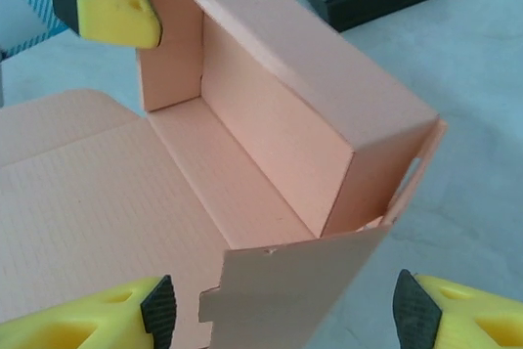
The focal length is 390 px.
Q1. Distance the end effector must still advance to come level with the paper box at (278, 141) (mm)?
A1. 108 mm

